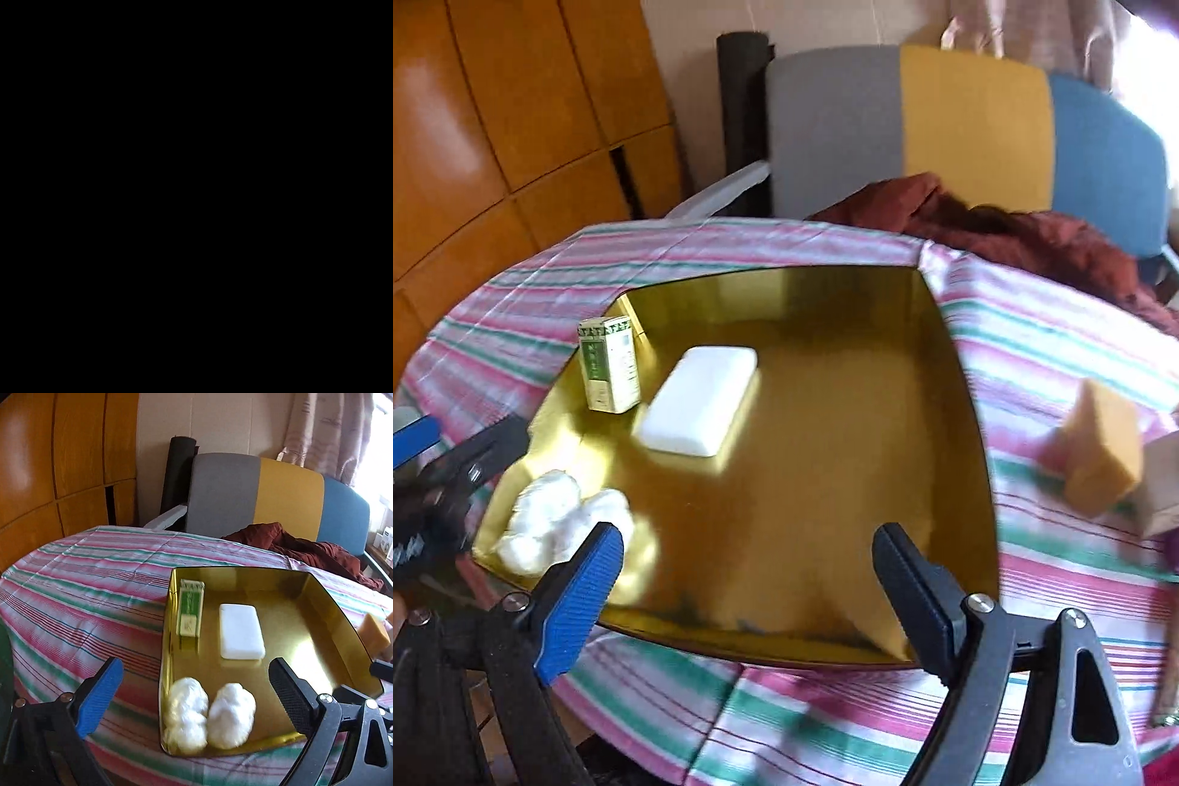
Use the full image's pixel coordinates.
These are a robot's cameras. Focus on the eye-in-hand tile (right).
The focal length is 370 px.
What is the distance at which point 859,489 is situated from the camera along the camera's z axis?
0.216 metres

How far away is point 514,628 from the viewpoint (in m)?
0.052

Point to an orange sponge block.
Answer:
(1103,448)

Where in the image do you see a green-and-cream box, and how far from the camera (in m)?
(608, 364), 0.248 m

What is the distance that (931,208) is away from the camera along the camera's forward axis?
0.530 metres

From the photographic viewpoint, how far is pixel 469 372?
0.393 meters

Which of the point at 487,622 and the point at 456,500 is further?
the point at 456,500

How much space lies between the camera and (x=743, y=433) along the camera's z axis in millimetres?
255

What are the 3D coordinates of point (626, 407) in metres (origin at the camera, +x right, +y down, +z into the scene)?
(-0.120, 0.010, 0.264)

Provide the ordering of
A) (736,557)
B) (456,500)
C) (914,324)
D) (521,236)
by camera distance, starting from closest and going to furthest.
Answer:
(456,500) < (736,557) < (914,324) < (521,236)

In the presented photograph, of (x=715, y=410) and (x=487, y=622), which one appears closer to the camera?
(x=487, y=622)

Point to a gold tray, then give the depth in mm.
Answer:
(955, 424), 210 mm

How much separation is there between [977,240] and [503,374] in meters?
0.669

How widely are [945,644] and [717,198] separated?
886mm

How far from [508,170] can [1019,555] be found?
120.0cm

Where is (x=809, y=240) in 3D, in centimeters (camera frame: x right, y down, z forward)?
(3.4, -19.9, 46.0)

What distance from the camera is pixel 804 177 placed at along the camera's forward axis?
914mm

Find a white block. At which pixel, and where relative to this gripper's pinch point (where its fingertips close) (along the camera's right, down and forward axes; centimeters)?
[699, 400], offset (-4.7, -4.1, 12.8)

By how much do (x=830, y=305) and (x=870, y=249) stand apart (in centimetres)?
16.0

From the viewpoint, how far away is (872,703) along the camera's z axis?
0.130m

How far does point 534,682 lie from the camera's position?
0.133 feet
